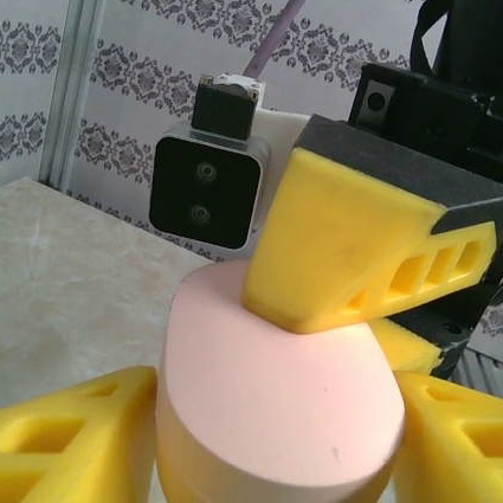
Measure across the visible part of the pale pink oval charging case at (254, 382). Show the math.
Actual size ≈ 3.9 cm
Edges: (160, 382), (394, 382)
Size in pixels = 394 − 160 = 234 px
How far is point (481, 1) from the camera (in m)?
0.18
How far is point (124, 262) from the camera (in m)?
0.63
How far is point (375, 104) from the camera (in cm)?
15.3
